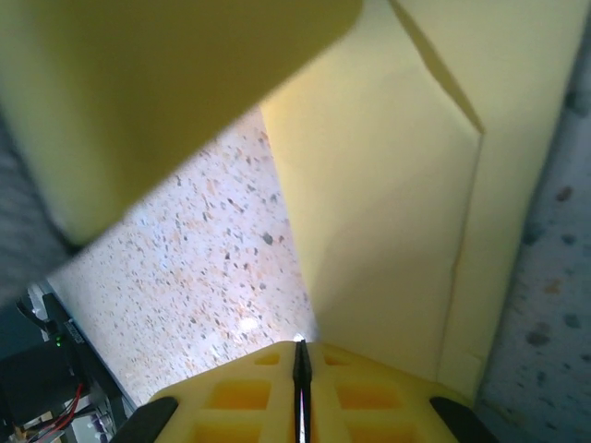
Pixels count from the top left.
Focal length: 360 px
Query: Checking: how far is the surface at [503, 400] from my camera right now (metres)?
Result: ~0.062 metres
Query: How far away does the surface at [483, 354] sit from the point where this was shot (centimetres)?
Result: ~6.2 centimetres
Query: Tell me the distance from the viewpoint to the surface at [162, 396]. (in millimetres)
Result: ~64 millimetres
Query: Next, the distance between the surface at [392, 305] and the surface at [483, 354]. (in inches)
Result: ~0.7 inches
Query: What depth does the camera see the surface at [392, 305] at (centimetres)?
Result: ~7.2 centimetres
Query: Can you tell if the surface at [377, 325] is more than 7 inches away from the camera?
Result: no
